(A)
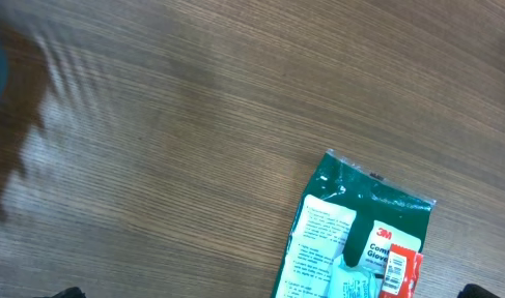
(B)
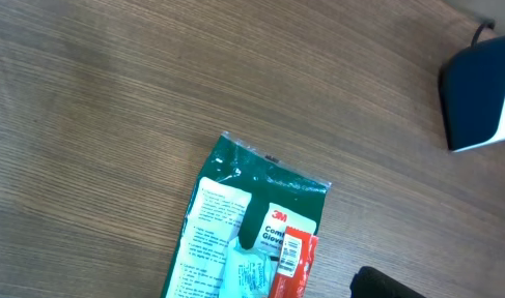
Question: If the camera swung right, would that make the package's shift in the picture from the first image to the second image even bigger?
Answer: yes

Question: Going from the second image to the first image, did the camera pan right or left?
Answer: left

